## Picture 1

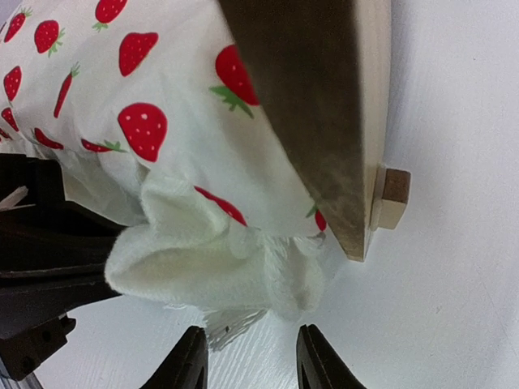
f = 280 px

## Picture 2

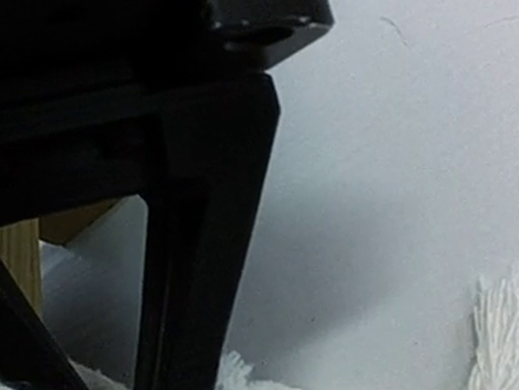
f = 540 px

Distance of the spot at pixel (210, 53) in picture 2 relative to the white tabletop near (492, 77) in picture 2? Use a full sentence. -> The direct distance between the white tabletop near (492, 77) in picture 2 and the spot at pixel (210, 53) in picture 2 works out to 0.098 m.
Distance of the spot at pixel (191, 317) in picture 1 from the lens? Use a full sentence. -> Seen from the camera, the spot at pixel (191, 317) in picture 1 lies at a depth of 0.176 m.
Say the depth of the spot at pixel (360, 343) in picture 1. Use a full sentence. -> Seen from the camera, the spot at pixel (360, 343) in picture 1 lies at a depth of 0.133 m.
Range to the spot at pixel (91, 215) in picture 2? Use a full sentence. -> From where the picture was taken, the spot at pixel (91, 215) in picture 2 is about 0.215 m away.
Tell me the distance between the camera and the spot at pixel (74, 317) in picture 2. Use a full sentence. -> The depth of the spot at pixel (74, 317) in picture 2 is 0.204 m.
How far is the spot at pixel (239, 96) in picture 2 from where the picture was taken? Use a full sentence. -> The spot at pixel (239, 96) in picture 2 lies at roughly 0.081 m from the camera.
